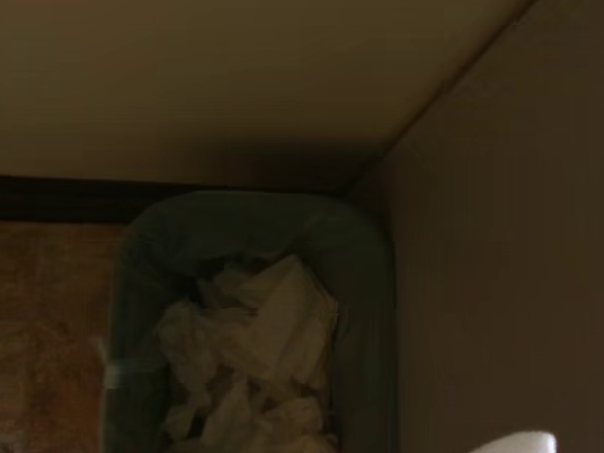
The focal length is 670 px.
### What distance separates the trash bin @ (x=366, y=292) from the camera?
Approx. 26.4 inches

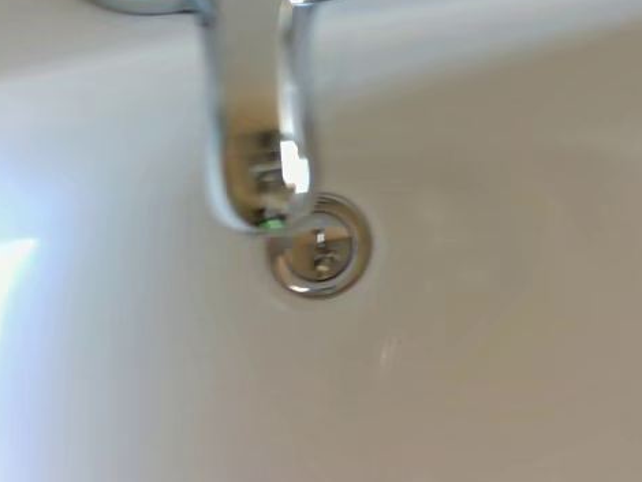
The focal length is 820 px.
### What distance separates the spot at (x=484, y=17) from the camera?
Approx. 11.9 inches

